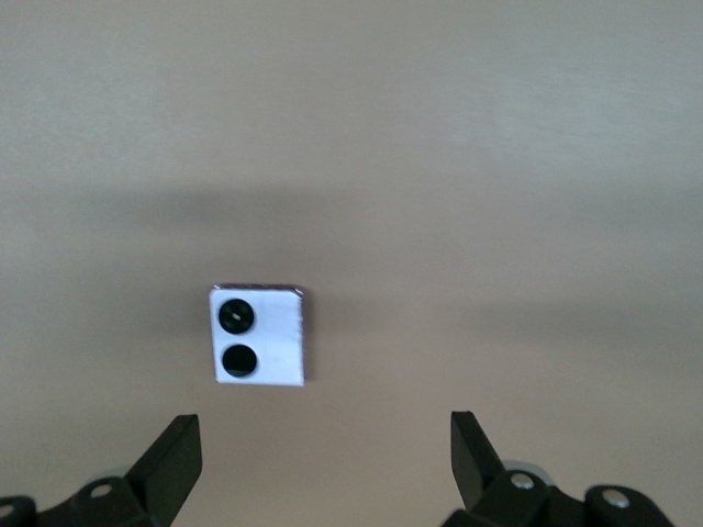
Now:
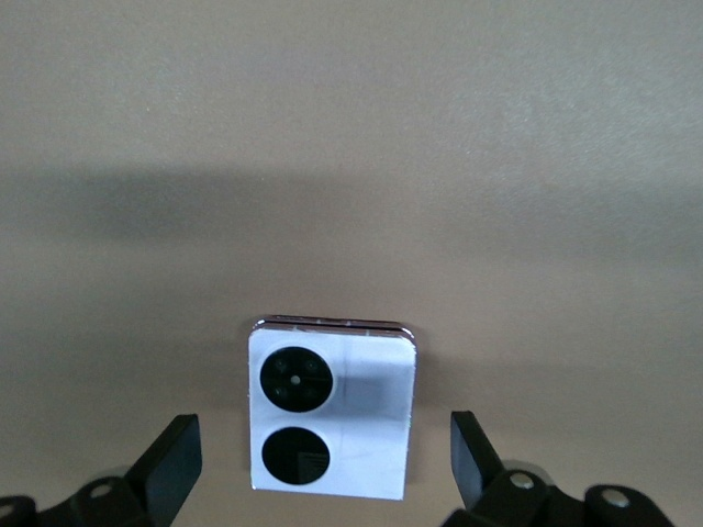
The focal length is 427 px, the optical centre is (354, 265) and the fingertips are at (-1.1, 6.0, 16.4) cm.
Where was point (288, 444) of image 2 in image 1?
[235, 354]
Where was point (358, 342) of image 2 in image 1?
[268, 295]
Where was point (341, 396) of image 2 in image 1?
[261, 325]
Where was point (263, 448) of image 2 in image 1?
[221, 356]
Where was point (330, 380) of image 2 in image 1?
[254, 316]
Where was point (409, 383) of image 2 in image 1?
[297, 316]
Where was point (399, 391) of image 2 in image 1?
[292, 321]
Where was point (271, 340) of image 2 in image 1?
[221, 295]
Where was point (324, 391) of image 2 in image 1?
[252, 323]
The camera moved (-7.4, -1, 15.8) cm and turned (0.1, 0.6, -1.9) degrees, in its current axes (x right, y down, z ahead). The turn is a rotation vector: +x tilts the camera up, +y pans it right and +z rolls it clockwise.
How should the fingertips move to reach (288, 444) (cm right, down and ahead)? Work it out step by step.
Match in image 1: (235, 354)
Lens distortion: small
Without the rotation = (235, 354) rotated by (-0.1, -0.6, 1.9) degrees = (227, 351)
Shift in y = 351 - 444 = -93 px
Pixels from centre = 351 - 265 = 86 px
Depth = (focal length * move down - pixels from centre * move ahead) / shift = (427 * (-1) - 86 * 15.8) / (-93) = (-427 - 1358.8) / (-93) = -1785.8 / (-93) = 19.2 cm
Right of the camera = (x - centre x) * depth / focal length = (288 - 354) * 19.2 / 427 = -3.0 cm
Down from the camera = (y - centre y) * depth / focal length = (444 - 265) * 19.2 / 427 = 8.0 cm
From the fingertips = (right, down, depth) - fingertips = (-3.0, 8.0, 19.2) - (-1.1, 6.0, 16.4) = (-1.9, 2.0, 2.8) cm
Is that point where the fingertips would close? no
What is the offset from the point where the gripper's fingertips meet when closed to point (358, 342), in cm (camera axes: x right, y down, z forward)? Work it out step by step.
Match in image 1: (268, 295)
Lens distortion: small
Without the rotation = (268, 295) rotated by (-0.1, -0.6, 1.9) degrees = (262, 293)
Shift in x = 262 - 358 = -96 px
Pixels from centre = 262 - 354 = -92 px
Depth = (focal length * move right - pixels from centre * move ahead) / shift = (427 * (-7.4) - (-92) * 15.8) / (-96) = (-3159.8 - (-1453.6)) / (-96) = -1706.2 / (-96) = 17.8 cm
Right of the camera = (x - centre x) * depth / focal length = (358 - 354) * 17.8 / 427 = 0.2 cm
Down from the camera = (y - centre y) * depth / focal length = (342 - 265) * 17.8 / 427 = 3.2 cm
From the fingertips = (right, down, depth) - fingertips = (0.2, 3.2, 17.8) - (-1.1, 6.0, 16.4) = (1.3, -2.8, 1.4) cm
Is that point where the fingertips would close? no
